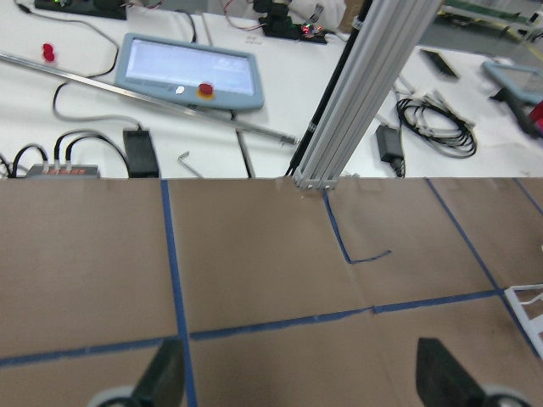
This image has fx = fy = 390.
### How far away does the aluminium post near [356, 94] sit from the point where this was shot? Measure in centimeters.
49.0 centimeters

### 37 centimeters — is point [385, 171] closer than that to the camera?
no

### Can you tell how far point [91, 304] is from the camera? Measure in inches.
17.1 inches

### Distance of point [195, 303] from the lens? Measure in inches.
18.4 inches

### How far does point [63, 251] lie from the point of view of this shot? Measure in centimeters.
46.2 centimeters

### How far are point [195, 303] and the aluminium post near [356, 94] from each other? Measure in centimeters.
32.2 centimeters

